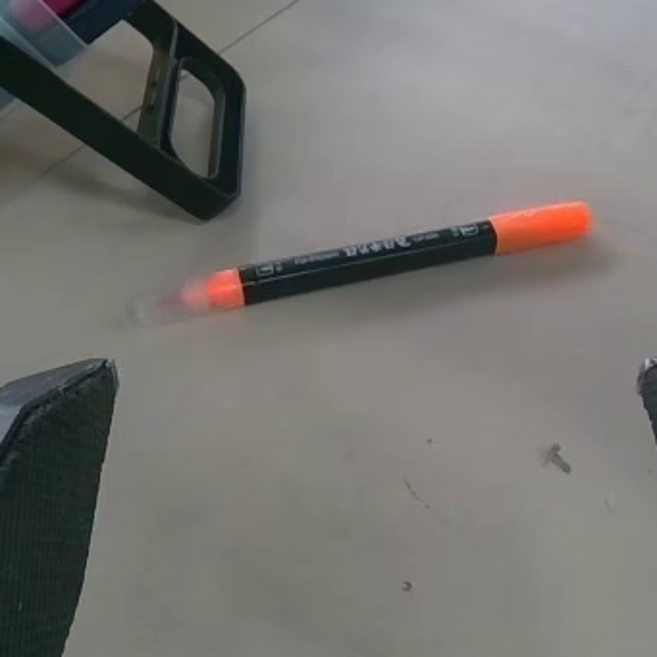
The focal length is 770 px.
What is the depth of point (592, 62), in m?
0.297
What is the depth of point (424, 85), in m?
0.295
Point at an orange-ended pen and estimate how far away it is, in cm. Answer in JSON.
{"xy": [532, 228], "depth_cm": 23.3}
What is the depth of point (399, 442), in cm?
19.6
